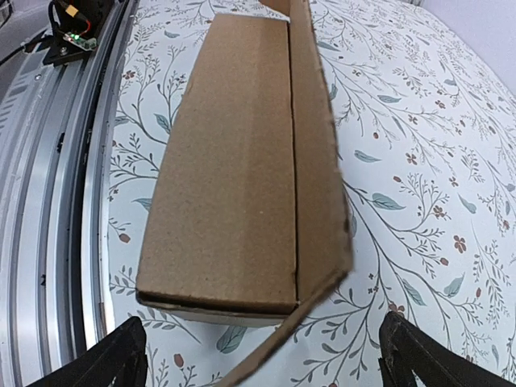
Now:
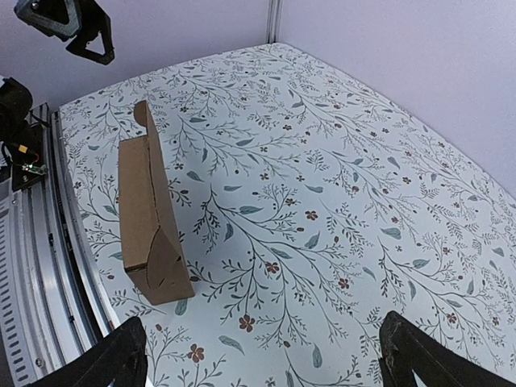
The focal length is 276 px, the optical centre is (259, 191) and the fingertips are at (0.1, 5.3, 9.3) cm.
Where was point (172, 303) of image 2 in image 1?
[217, 327]
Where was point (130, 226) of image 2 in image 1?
[188, 173]
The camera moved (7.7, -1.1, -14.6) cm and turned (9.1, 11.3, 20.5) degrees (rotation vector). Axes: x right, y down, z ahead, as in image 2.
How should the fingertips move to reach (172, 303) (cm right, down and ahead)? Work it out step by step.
Match in image 1: (217, 327)
Lens distortion: large, but it mostly cancels out here
With the camera's turn undone = (217, 327) rotated by (-9.1, -11.3, -20.5) degrees = (220, 410)
Disparity in y = 410 − 303 = 107 px
Pixels from centre = 410 − 191 = 219 px
Depth = (focal length × move down − pixels from centre × move ahead) ÷ disparity = (276 × (-1.1) − 219 × (-14.6)) ÷ 107 = (-303.6 − (-3197.4)) ÷ 107 = 2893.8 ÷ 107 = 27.0 cm
Right of the camera ≈ -9.4 cm
Down from the camera ≈ 12.1 cm
Offset = (right, down, depth) − fingertips = (-9.4, 12.1, 27.0) − (0.1, 5.3, 9.3) = (-9.5, 6.8, 17.7) cm
Between the fingers? no
